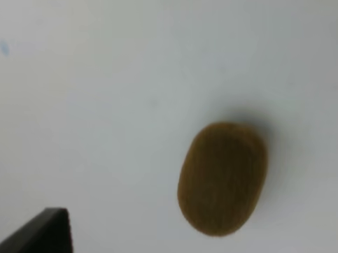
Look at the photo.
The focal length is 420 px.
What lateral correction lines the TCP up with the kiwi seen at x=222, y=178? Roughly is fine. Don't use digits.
right by one centimetre

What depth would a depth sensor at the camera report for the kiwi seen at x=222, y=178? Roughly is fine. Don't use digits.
twenty-five centimetres

